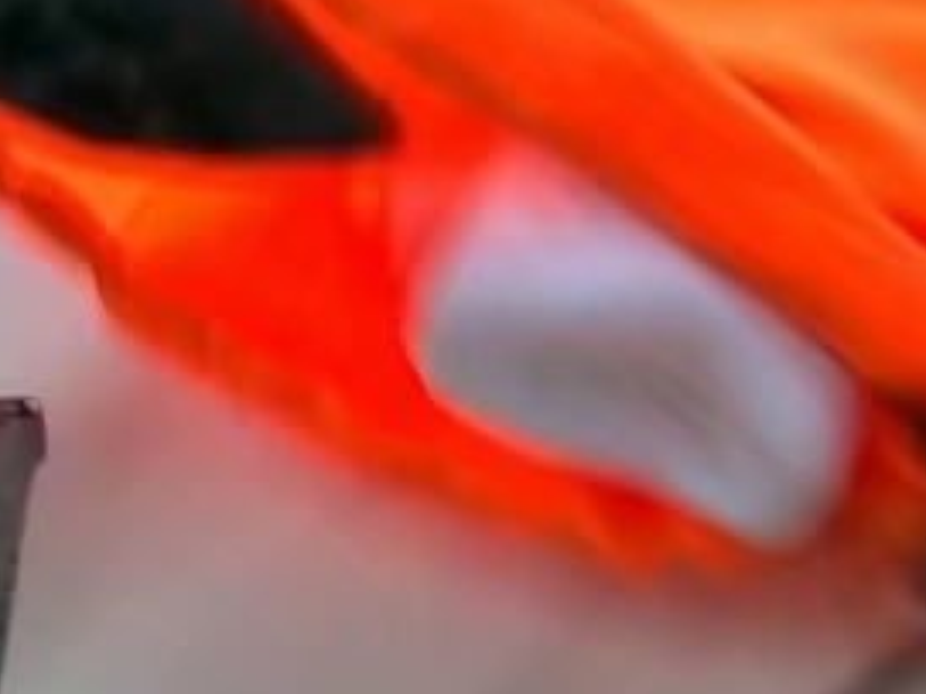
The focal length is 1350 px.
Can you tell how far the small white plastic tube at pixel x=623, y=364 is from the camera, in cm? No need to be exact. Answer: about 12 cm
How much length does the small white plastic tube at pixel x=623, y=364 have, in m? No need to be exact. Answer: about 0.04 m
